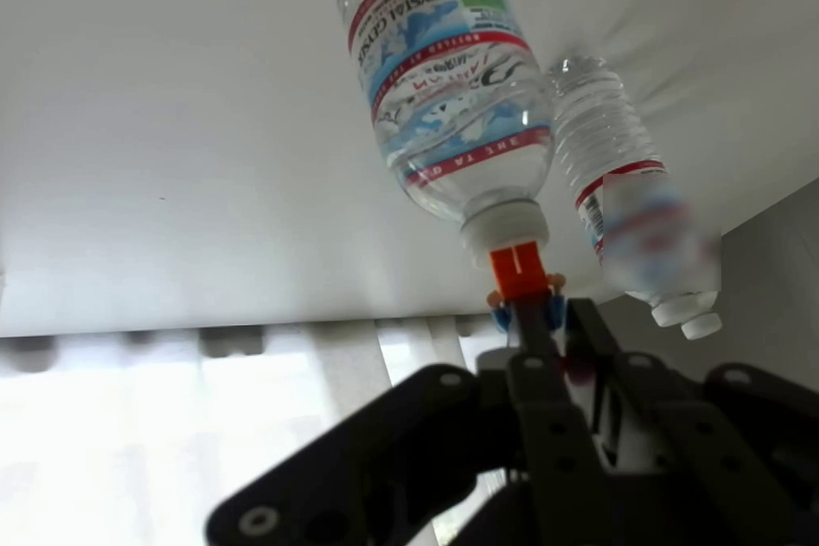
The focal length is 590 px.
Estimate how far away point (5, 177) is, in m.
0.37
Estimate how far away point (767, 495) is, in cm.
7.9
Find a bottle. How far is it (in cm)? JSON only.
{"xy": [653, 247], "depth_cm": 35.9}
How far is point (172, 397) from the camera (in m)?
0.62
